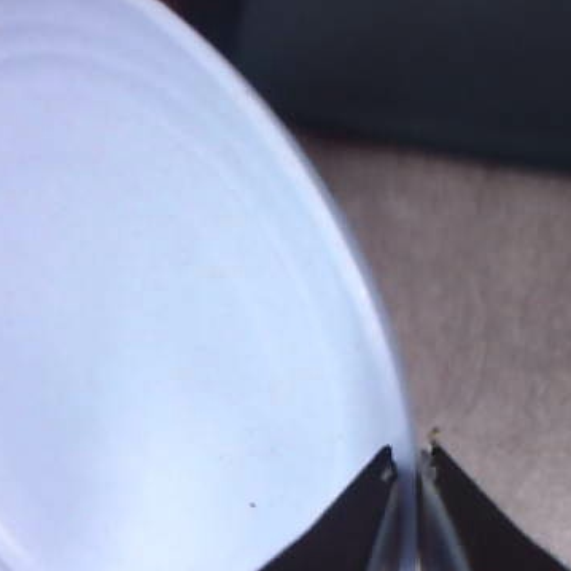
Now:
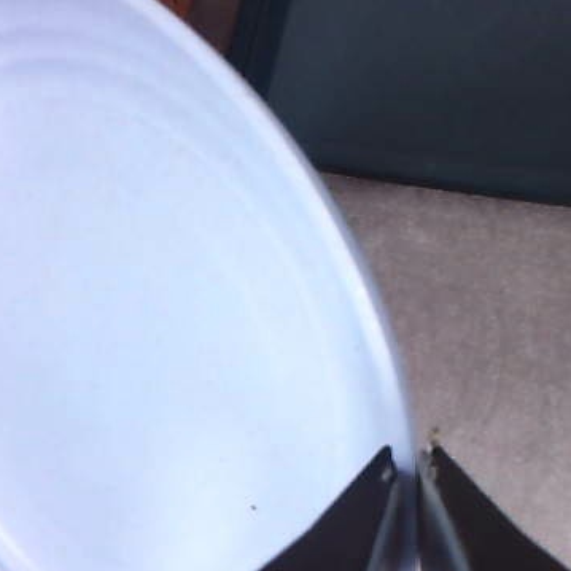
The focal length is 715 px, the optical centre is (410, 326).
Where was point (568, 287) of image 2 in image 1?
[560, 267]
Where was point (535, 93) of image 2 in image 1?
[530, 49]
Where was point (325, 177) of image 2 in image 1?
[298, 137]
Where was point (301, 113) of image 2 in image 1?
[272, 65]
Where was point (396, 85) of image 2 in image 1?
[377, 35]
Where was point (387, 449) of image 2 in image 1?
on the gripper
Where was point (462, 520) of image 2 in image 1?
on the gripper
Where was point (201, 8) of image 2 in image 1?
out of view
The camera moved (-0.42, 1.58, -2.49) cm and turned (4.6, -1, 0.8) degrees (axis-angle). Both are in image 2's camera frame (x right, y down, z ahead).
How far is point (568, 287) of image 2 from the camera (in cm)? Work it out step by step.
Same point in image 1: (560, 267)
Lens distortion: small
Corrected for the turn = (560, 267) rotated by (-4.6, 1, -0.8) degrees = (572, 322)
Parallax in y = 322 - 287 = 35 px
Pixels from centre = 322 - 326 = -4 px
Depth = (focal length * move down - pixels from centre * move ahead) / parallax = (715 * 1.58 - (-4) * (-2.49)) / 35 = (1129.7 - 9.96) / 35 = 1119.74 / 35 = 32.0 cm
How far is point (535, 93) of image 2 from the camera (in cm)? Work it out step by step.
Same point in image 1: (530, 49)
Lens distortion: small
Corrected for the turn = (530, 49) rotated by (-4.6, 1, -0.8) degrees = (536, 111)
Parallax in y = 111 - 93 = 18 px
Pixels from centre = 111 - 326 = -215 px
Depth = (focal length * move down - pixels from centre * move ahead) / parallax = (715 * 1.58 - (-215) * (-2.49)) / 18 = (1129.7 - 535.35) / 18 = 594.35 / 18 = 33.0 cm
